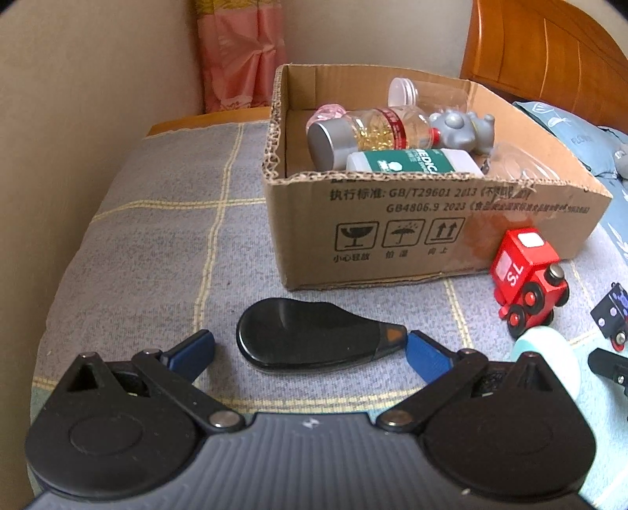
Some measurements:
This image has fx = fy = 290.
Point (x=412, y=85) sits 10.2 inches from the camera.
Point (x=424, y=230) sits 5.4 inches from the camera.
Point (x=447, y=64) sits 35.0 inches from the camera.
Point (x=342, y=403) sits 5.2 inches from the camera.
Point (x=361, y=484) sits 1.5 inches from the camera.
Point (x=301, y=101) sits 11.8 inches from the camera.
